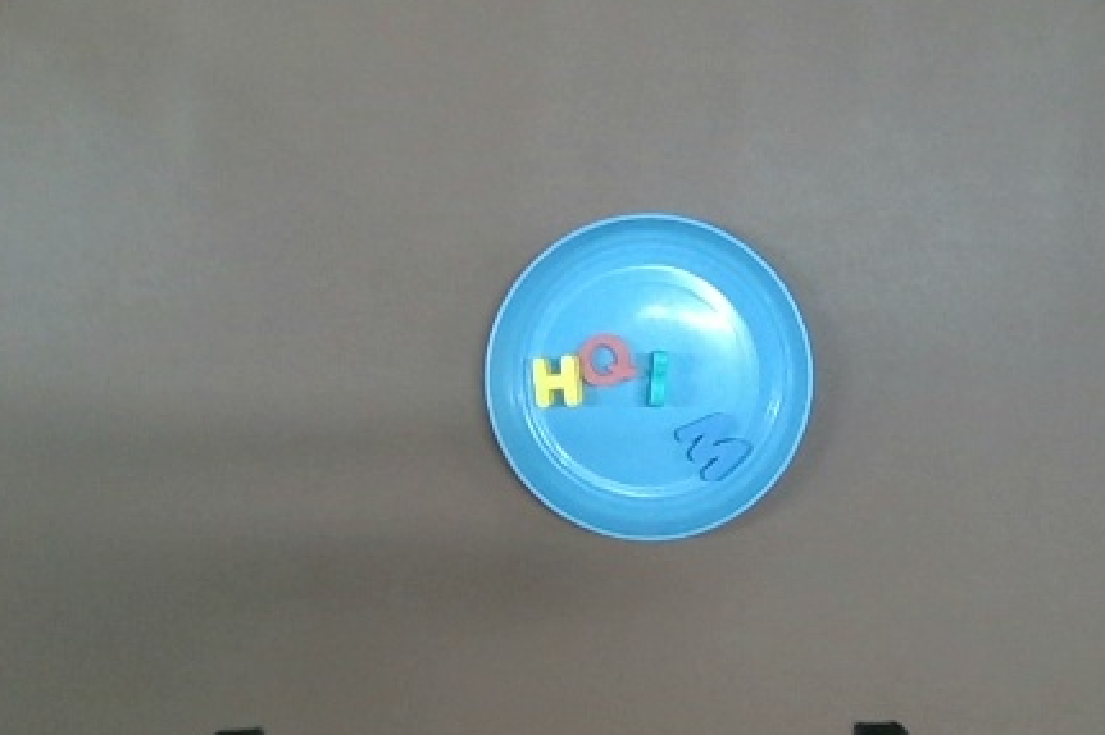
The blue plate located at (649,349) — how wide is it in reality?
19.7 cm

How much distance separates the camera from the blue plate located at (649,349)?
61.5 cm

